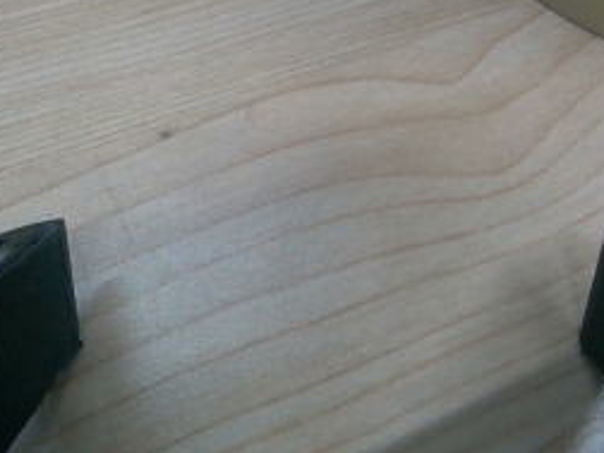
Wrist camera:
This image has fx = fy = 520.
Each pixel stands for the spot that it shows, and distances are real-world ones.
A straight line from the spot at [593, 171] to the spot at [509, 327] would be 4.2 cm long.
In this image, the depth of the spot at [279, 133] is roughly 11.5 cm.
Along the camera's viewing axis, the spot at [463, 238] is 10.6 cm out.
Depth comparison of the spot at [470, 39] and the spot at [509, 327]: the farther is the spot at [470, 39].
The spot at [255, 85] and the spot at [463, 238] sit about 5.8 cm from each other.
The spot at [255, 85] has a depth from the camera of 12.0 cm.
